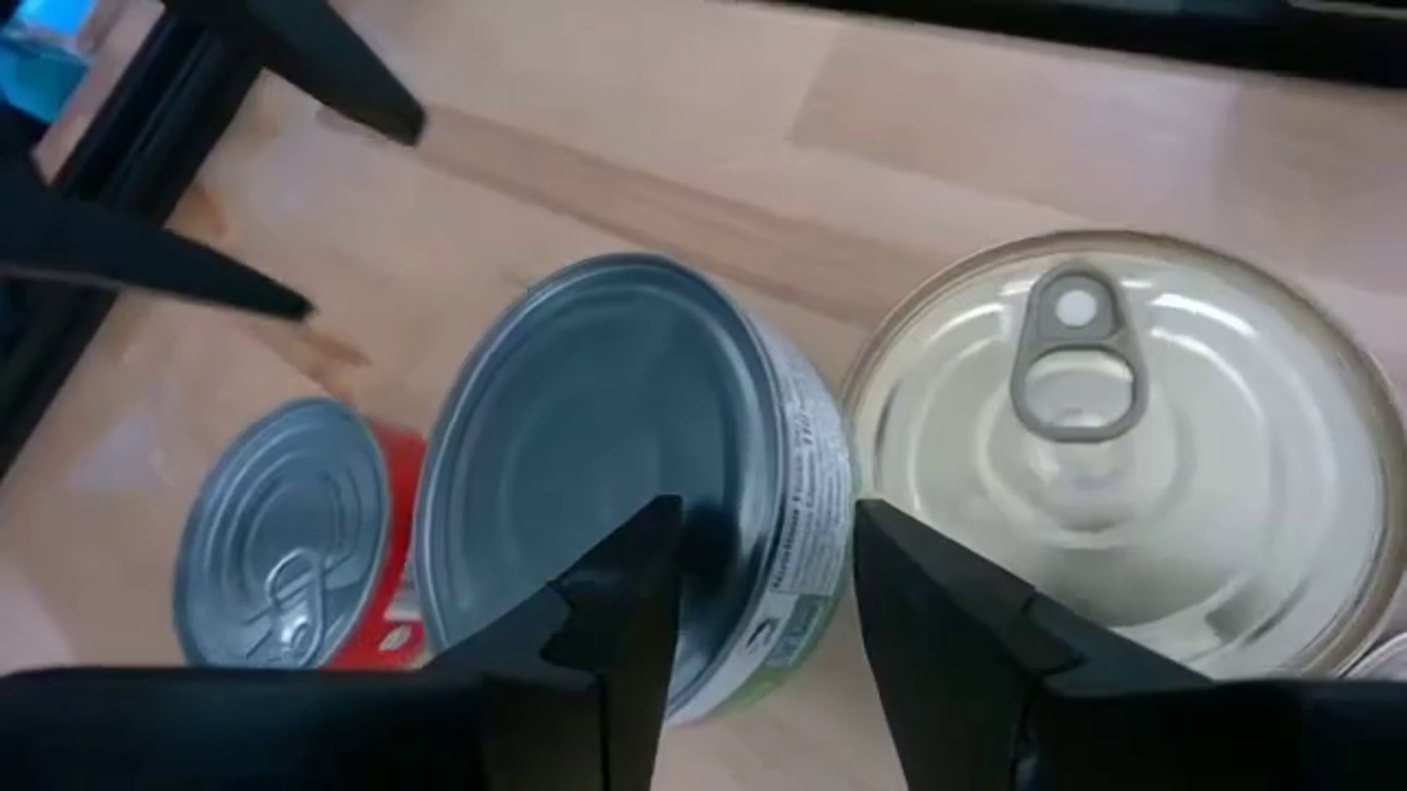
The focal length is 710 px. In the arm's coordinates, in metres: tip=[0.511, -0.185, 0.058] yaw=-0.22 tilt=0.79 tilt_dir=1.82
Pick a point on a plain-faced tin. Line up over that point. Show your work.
Plain-faced tin: at (616, 440)
Where the gripper would land: (775, 525)
Error right in the picture ≈ -0.025 m
Error up in the picture ≈ 0.015 m
Picture right, in the arm's axes = (cos(yaw), sin(yaw)) = (cos(-0.22), sin(-0.22)) = (0.976, -0.218)
Picture up, in the arm's axes = (-sin(yaw), cos(yaw)) = (0.218, 0.976)
Move = error right × picture right + error up × picture up = -0.025 × (0.976, -0.218) + 0.015 × (0.218, 0.976) = (-0.021, 0.020) m
Target = tip + move = (0.511, -0.185) + (-0.021, 0.020) = (0.490, -0.165) m
Distance to move = √((-0.021)² + 0.020²) = 0.029 m
Lined up already (within 0.02 m)? 0.029 ≥ 0.02, so no
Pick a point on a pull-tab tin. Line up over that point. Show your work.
Pull-tab tin: at (1100, 429)
Where the gripper would land: (775, 525)
Error right in the picture ≈ 0.049 m
Error up in the picture ≈ 0.016 m
Picture right, in the arm's axes = (cos(yaw), sin(yaw)) = (cos(-0.22), sin(-0.22)) = (0.976, -0.218)
Picture up, in the arm's axes = (-sin(yaw), cos(yaw)) = (0.218, 0.976)
Move = error right × picture right + error up × picture up = 0.049 × (0.976, -0.218) + 0.016 × (0.218, 0.976) = (0.051, 0.005) m
Target = tip + move = (0.511, -0.185) + (0.051, 0.005) = (0.562, -0.180) m
Distance to move = √(0.051² + 0.005²) = 0.051 m
Lined up already (within 0.02 m)? 0.051 ≥ 0.02, so no
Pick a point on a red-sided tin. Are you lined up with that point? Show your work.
Red-sided tin: at (289, 548)
Where the gripper would land: (775, 525)
Error right in the picture ≈ -0.159 m
Error up in the picture ≈ 0.010 m, ignoring height (the point only appears below the landing spot because of the viewpoint)
Picture right, in the arm's axes = (cos(yaw), sin(yaw)) = (cos(-0.22), sin(-0.22)) = (0.976, -0.218)
Picture up, in the arm's axes = (-sin(yaw), cos(yaw)) = (0.218, 0.976)
Move = error right × picture right + error up × picture up = -0.159 × (0.976, -0.218) + 0.010 × (0.218, 0.976) = (-0.153, 0.044) m
Target = tip + move = (0.511, -0.185) + (-0.153, 0.044) = (0.358, -0.141) m
Distance to move = √((-0.153)² + 0.044²) = 0.159 m
Lined up (within 0.02 m)? 0.159 ≥ 0.02, so no
